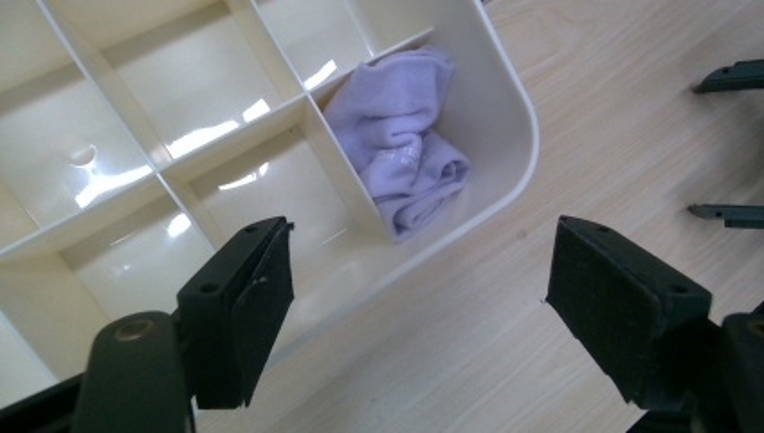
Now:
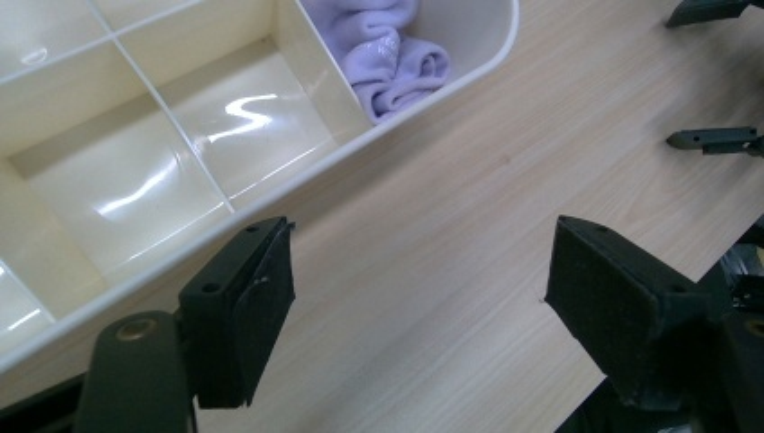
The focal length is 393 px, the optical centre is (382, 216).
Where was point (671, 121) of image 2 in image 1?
[694, 189]
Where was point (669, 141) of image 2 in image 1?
[690, 210]
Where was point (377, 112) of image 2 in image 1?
[397, 226]
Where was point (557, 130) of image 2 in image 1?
[576, 203]
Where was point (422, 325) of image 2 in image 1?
[433, 396]
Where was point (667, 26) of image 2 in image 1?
[695, 91]
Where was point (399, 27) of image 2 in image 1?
[421, 131]
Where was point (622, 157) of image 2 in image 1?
[641, 227]
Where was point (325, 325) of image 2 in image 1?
[340, 398]
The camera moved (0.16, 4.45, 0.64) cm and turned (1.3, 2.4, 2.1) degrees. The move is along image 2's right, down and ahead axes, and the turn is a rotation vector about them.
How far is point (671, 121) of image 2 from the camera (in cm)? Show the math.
Same point in image 1: (694, 189)
Lens distortion: small
With the camera's turn undone = (694, 189) rotated by (-1.3, -2.4, -2.1) degrees = (667, 188)
Parallax in y = 188 - 121 = 67 px
Pixels from centre = 188 - 216 = -28 px
Depth = (focal length * move down - pixels from centre * move ahead) / parallax = (393 * 4.45 - (-28) * 0.64) / 67 = (1748.85 - (-17.92)) / 67 = 1766.77 / 67 = 26.4 cm
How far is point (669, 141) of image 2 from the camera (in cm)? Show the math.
Same point in image 1: (690, 210)
Lens distortion: small
With the camera's turn undone = (690, 210) rotated by (-1.3, -2.4, -2.1) degrees = (664, 208)
Parallax in y = 208 - 141 = 67 px
Pixels from centre = 208 - 216 = -8 px
Depth = (focal length * move down - pixels from centre * move ahead) / parallax = (393 * 4.45 - (-8) * 0.64) / 67 = (1748.85 - (-5.12)) / 67 = 1753.97 / 67 = 26.2 cm
